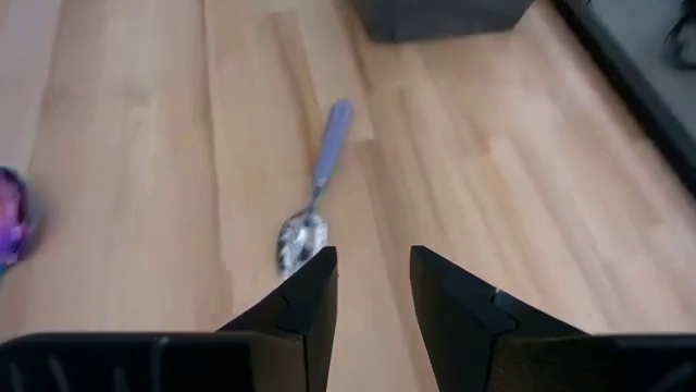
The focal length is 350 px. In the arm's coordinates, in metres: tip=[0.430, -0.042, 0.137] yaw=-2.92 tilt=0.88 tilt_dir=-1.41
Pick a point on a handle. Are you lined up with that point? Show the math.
Handle: pixel (342, 110)
Spot straight below the gripper: (347, 333)
Offset right in the picture ~ -0.006 m
Offset up in the picture ~ 0.182 m
Picture right, in the arm's axes = (cos(yaw), sin(yaw)) = (cos(-2.92), sin(-2.92)) = (-0.976, -0.220)
Picture up, in the arm's axes = (-sin(yaw), cos(yaw)) = (0.220, -0.976)
Move = offset right * picture right + offset up * picture up = -0.006 * (-0.976, -0.220) + 0.182 * (0.220, -0.976) = (0.046, -0.176) m
Goal = tip + move = (0.430, -0.042) + (0.046, -0.176) = (0.476, -0.218) m
Length of the move = sqrt(0.046**2 + (-0.176)**2) = 0.182 m
Lined up (within 0.02 m)? 0.182 >= 0.02, so no
